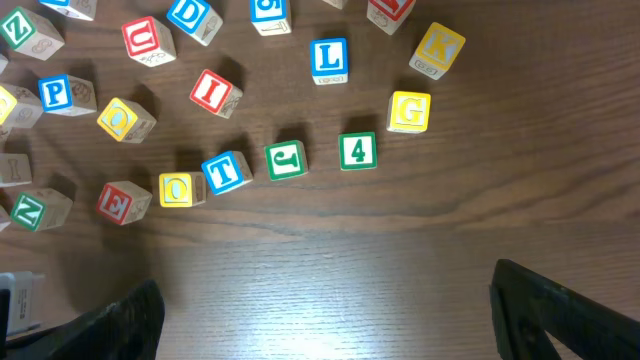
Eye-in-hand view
**Question:** Picture-wise, is the cube at pixel (125, 120) up or down from the wooden block at pixel (43, 206)?
**Answer:** up

**Question:** If the goal is to move the gripper toward the wooden block at pixel (43, 206), is the correct sideways direction left or right?
**Answer:** left

**Question:** Seen in this image, does the cube at pixel (125, 120) lie right or left of the gripper?
**Answer:** left

